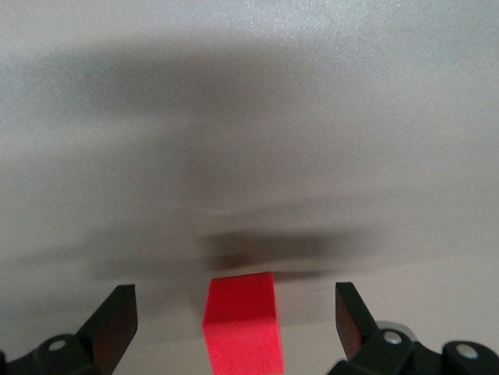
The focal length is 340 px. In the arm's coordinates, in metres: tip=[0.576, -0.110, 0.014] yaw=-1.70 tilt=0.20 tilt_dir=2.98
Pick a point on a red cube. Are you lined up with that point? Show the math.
Red cube: pixel (240, 326)
Where the gripper would land: (238, 264)
Offset right in the picture ≈ 0.002 m
Offset up in the picture ≈ -0.011 m
Picture right, in the arm's axes = (cos(yaw), sin(yaw)) = (cos(-1.70), sin(-1.70)) = (-0.129, -0.992)
Picture up, in the arm's axes = (-sin(yaw), cos(yaw)) = (0.992, -0.129)
Move = offset right * picture right + offset up * picture up = 0.002 * (-0.129, -0.992) + (-0.011) * (0.992, -0.129) = (-0.011, -0.001) m
New position = tip + move = (0.576, -0.110) + (-0.011, -0.001) = (0.565, -0.111) m
Length of the move = sqrt((-0.011)^2 + (-0.001)^2) = 0.011 m
Lined up (within 0.02 m)? 0.011 < 0.02, so yes
